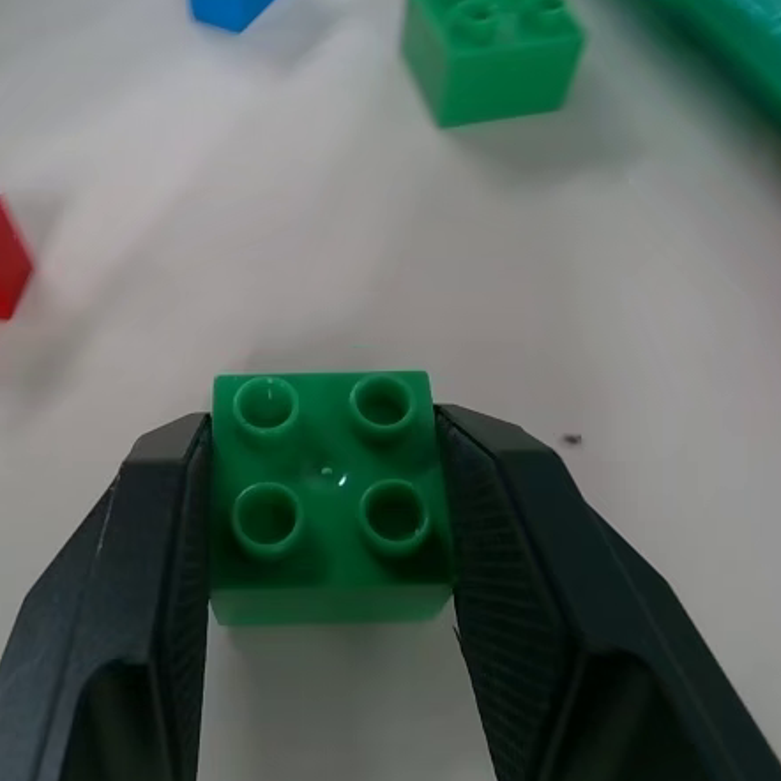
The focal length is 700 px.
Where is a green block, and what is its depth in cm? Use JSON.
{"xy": [329, 499], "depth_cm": 9.2}
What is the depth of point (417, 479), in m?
0.092
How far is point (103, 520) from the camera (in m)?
0.070
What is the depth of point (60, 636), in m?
0.060
